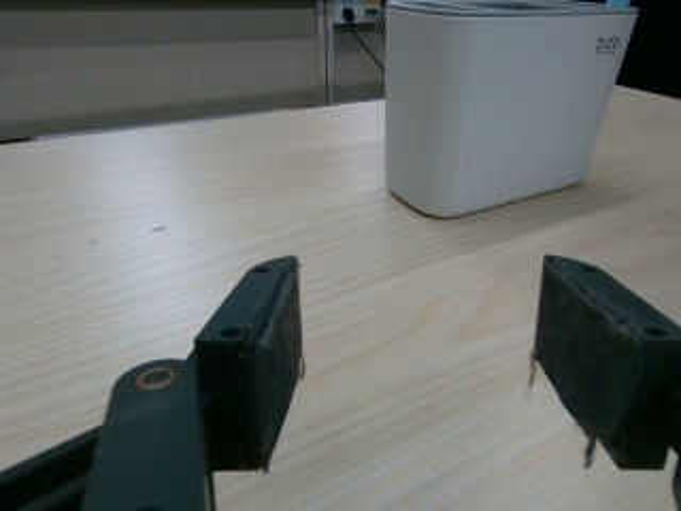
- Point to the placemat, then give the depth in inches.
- Placemat not visible.
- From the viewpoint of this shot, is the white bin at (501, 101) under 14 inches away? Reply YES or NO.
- YES.
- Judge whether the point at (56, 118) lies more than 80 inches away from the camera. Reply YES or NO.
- NO.
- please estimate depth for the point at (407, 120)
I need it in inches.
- 10.3 inches.
